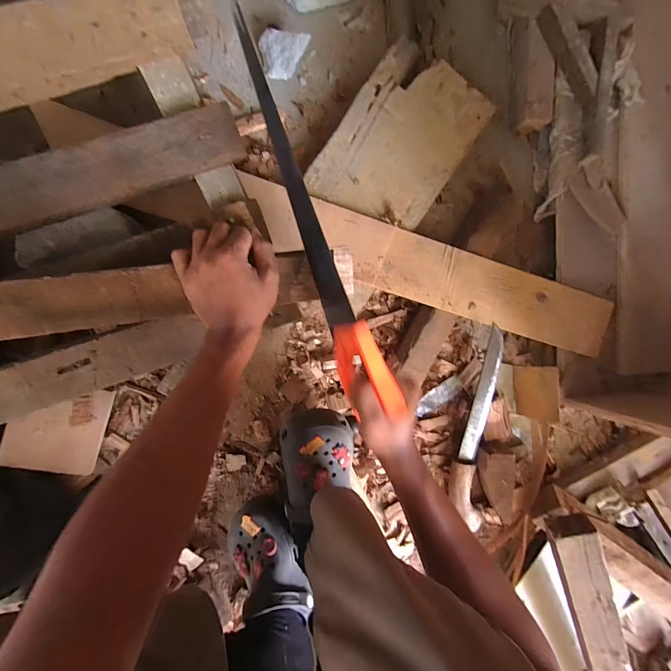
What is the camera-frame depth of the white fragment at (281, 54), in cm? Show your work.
Edge pixels: (283, 30), (283, 80)
Physical size across the line of sight ≈ 7.7 cm
Size in pixels = 80 - 30 = 50 px
Focal length ≈ 310 px
Distance from the camera = focal length × physical size / size in pixels = 310 × 7.7 / 50 = 47.7 cm
